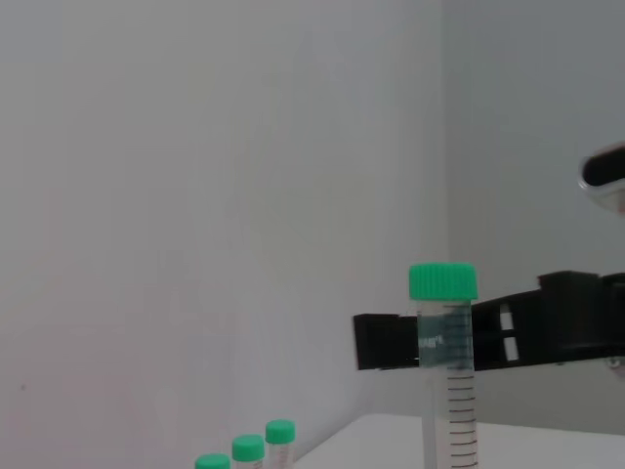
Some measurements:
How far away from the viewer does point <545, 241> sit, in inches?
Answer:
41.1
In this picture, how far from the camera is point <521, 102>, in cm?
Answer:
106.5
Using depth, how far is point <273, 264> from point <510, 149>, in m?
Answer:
0.646
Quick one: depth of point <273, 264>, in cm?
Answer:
59.7
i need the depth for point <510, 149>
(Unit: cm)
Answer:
107.1
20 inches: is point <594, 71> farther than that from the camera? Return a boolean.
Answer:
True
